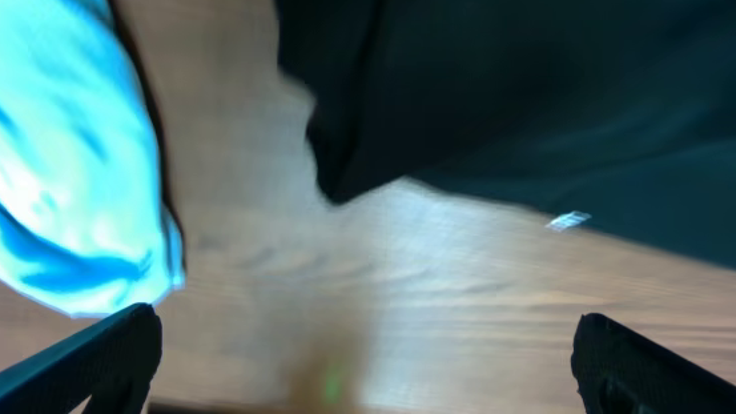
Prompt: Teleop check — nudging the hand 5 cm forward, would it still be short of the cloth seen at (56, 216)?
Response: Yep.

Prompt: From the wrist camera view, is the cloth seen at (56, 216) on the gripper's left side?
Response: Yep.

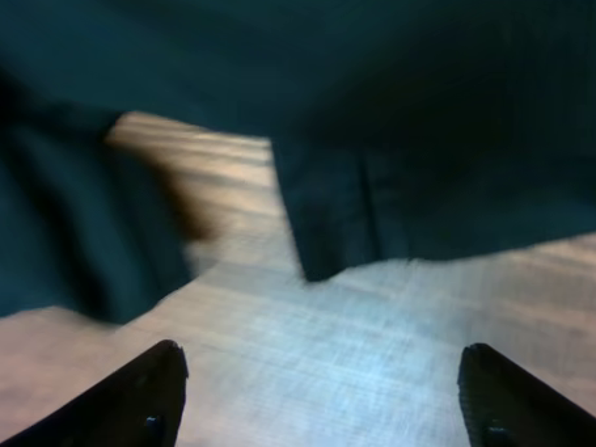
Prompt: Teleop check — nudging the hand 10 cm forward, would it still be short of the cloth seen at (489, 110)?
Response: Nope.

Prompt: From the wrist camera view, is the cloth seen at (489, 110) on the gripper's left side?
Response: Nope.

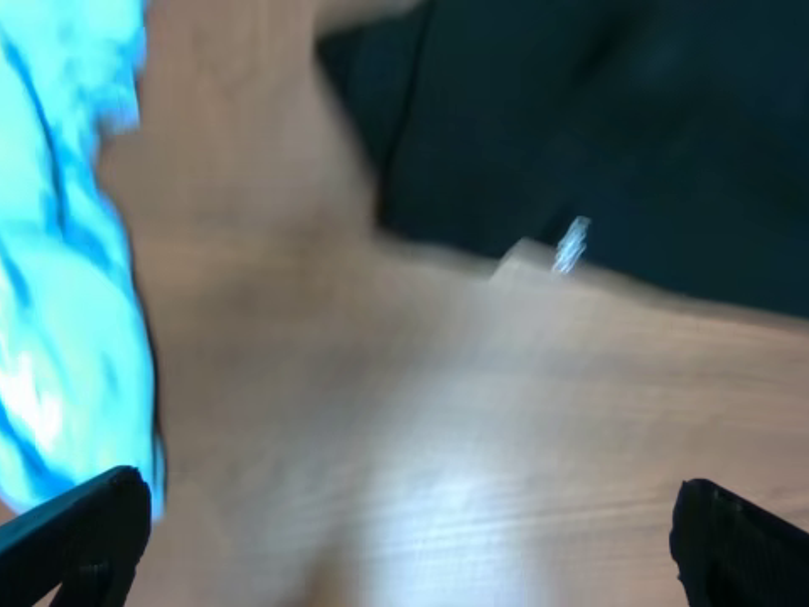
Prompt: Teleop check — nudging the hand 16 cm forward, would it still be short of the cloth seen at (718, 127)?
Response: Yep.

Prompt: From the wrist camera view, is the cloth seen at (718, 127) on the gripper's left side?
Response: Nope.

